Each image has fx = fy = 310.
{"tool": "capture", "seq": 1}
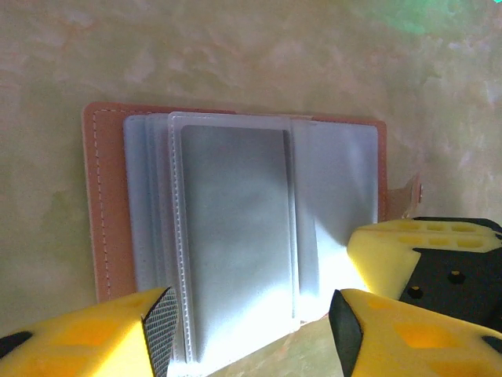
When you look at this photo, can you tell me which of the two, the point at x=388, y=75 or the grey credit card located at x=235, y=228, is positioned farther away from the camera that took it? The point at x=388, y=75 is the more distant one.
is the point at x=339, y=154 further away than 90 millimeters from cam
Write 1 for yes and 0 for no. 1
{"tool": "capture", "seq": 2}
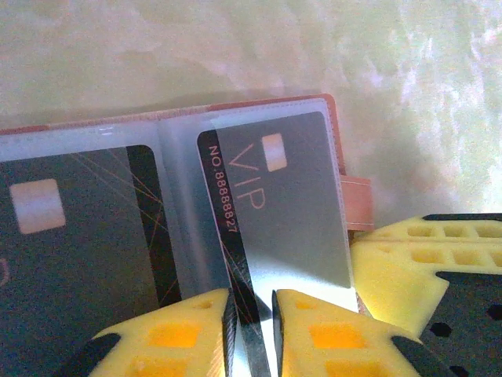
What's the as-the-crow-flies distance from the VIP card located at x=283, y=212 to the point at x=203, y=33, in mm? My estimate is 66 millimeters.
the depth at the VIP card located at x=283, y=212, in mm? 100 millimeters.
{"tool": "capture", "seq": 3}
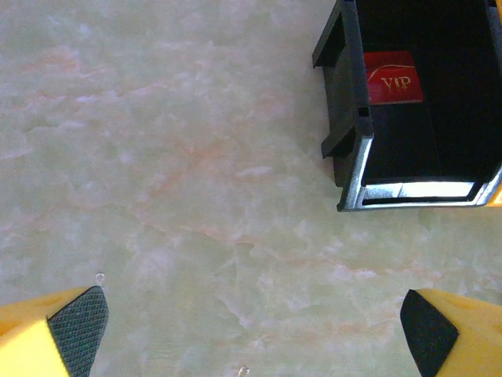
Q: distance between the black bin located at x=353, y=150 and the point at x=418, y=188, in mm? That's roughly 66 millimeters.
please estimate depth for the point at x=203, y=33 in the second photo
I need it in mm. I'd estimate 103 millimeters.
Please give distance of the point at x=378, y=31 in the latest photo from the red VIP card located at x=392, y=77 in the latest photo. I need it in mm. That's roughly 43 millimeters.
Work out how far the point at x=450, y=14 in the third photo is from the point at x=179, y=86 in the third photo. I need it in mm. Somewhere around 239 millimeters.
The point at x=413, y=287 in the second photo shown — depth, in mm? It's about 101 millimeters away.
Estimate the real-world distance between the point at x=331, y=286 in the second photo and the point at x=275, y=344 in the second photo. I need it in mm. About 31 millimeters.
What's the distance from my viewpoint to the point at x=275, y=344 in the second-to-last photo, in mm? It's about 95 millimeters away.
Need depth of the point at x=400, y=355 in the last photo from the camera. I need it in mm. I'd estimate 238 millimeters.
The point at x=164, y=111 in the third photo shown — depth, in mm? It's about 269 millimeters away.
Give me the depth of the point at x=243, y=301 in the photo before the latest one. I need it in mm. That's 93 millimeters.
